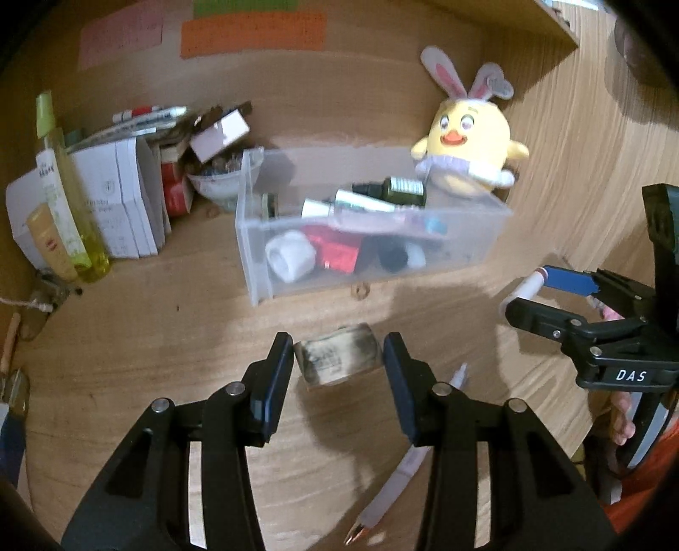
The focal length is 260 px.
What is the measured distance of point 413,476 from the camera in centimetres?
11.6

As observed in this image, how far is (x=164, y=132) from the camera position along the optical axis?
183 mm

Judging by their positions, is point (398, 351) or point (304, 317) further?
point (304, 317)

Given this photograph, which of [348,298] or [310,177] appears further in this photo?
[310,177]

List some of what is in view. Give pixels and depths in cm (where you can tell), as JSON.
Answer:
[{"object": "small ring", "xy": [361, 290]}, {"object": "yellow-green spray bottle", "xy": [64, 190]}, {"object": "white pen", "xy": [402, 466], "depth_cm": 11.4}, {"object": "clear plastic bin", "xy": [369, 262]}]

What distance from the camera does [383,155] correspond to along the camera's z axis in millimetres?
310

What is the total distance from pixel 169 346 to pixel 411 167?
1.155 ft

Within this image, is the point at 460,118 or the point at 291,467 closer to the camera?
the point at 291,467

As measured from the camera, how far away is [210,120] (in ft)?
0.777

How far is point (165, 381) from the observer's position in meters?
0.144

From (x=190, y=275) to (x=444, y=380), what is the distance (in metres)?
0.237

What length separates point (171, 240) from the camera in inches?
10.17

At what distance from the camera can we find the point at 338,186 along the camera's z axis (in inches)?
12.78

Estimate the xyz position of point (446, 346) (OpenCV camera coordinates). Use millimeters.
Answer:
(85, 57, 189)

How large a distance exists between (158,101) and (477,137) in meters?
0.471

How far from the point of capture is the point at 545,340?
0.194 m

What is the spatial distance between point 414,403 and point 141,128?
304 millimetres

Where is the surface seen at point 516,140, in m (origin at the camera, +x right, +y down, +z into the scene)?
(0.317, -0.240, 0.340)
